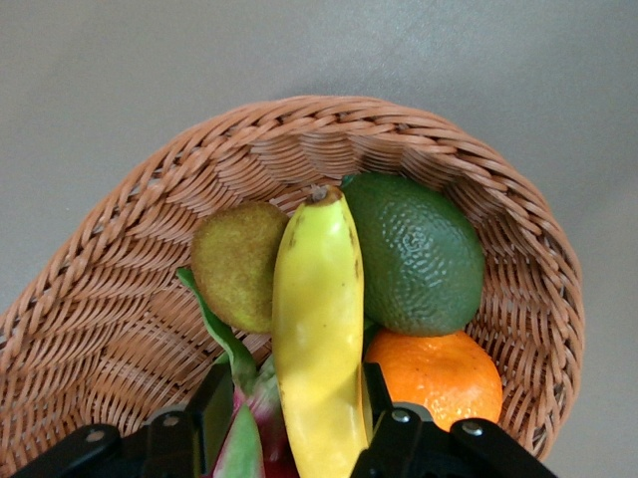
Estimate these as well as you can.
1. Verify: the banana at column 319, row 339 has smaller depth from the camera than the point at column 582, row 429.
yes
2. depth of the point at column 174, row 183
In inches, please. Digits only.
6.3
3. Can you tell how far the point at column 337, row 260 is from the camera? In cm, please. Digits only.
14.2
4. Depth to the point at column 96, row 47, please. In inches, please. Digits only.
8.2
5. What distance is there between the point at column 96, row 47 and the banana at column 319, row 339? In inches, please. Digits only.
7.8
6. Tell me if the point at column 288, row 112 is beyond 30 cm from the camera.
no
